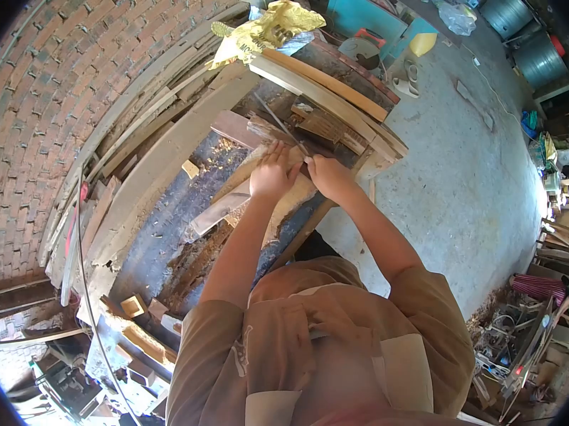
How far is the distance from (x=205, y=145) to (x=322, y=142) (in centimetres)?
34.8

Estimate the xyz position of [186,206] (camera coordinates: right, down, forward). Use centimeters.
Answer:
(-28.8, -2.0, 60.2)

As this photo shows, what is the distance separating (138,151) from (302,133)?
95.5 centimetres

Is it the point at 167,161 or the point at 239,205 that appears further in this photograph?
the point at 167,161

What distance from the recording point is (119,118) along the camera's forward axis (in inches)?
36.63

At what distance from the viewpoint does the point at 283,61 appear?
1.913ft

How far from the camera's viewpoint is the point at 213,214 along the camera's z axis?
0.45m

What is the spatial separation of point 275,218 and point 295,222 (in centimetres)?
15.8

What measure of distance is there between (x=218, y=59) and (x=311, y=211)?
1.02 meters

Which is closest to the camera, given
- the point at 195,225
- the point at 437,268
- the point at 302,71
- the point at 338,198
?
the point at 338,198

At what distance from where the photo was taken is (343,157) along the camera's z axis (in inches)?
24.68

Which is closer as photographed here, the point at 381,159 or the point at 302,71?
the point at 302,71

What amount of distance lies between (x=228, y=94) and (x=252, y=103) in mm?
439

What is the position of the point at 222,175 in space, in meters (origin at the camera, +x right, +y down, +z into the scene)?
(-0.178, -0.107, 0.607)

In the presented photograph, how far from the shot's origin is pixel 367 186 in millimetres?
1316

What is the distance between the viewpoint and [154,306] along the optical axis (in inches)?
23.10

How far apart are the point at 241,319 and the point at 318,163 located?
0.30 metres

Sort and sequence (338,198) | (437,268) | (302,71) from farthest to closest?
(437,268) → (302,71) → (338,198)

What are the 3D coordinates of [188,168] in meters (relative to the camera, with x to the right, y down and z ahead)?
(-0.282, -0.132, 0.590)

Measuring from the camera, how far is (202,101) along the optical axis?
2.905 feet

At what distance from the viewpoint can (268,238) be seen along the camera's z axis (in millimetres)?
457

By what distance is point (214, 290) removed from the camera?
0.29 metres

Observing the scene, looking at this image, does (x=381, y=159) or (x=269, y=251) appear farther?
(x=381, y=159)
